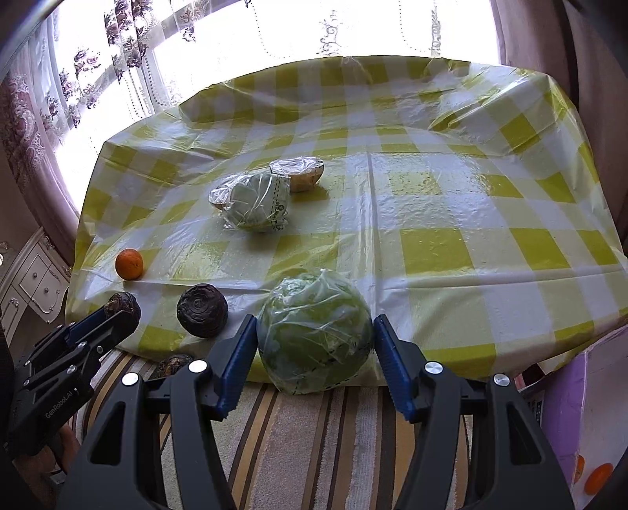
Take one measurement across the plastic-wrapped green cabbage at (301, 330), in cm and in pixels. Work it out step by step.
Real span: about 5.3 cm
Edges: (257, 334), (372, 326)
Apparent span = sqrt((372 - 257)^2 + (334 - 326)^2) = 115 px
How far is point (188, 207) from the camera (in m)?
0.331
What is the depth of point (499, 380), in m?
0.061
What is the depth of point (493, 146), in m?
0.285
